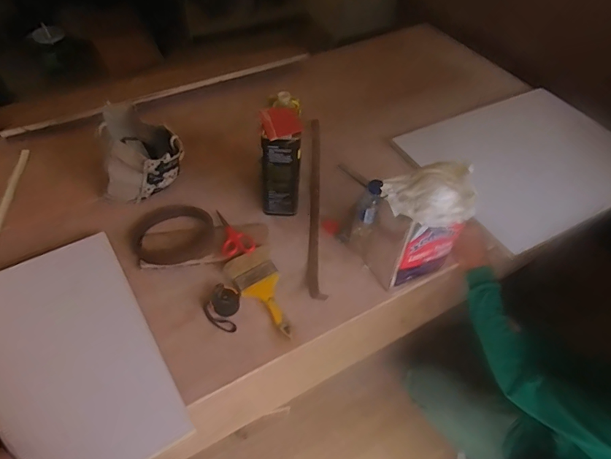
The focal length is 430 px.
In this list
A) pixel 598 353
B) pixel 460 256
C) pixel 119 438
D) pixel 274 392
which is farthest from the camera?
pixel 598 353

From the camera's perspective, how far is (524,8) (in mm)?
2151

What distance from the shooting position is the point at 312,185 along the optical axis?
1.131 meters

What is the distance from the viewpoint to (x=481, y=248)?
1.033 meters

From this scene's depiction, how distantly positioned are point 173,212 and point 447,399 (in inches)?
36.55

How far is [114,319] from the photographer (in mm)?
820

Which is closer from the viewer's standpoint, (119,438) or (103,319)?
(119,438)

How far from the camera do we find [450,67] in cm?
160.1

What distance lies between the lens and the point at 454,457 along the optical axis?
1.264 metres

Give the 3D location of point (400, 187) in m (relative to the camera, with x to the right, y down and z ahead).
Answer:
(0.180, -0.080, 0.827)

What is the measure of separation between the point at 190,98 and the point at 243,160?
1.390ft

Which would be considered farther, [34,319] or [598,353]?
[598,353]

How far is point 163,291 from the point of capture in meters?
0.919

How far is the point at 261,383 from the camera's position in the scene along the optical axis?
0.882 m

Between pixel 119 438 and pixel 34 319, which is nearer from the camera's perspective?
pixel 119 438

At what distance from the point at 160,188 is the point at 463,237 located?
0.755 m

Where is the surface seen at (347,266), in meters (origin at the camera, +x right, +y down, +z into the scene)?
(0.095, 0.083, 0.979)

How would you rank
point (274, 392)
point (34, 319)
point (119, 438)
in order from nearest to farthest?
point (119, 438) → point (34, 319) → point (274, 392)

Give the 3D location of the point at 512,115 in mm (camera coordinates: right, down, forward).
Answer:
(620, -343, 1310)

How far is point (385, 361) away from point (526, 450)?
1.434 ft

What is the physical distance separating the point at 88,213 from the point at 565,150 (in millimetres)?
1308

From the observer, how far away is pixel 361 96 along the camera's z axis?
141.3cm

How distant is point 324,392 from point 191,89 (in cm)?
105.1
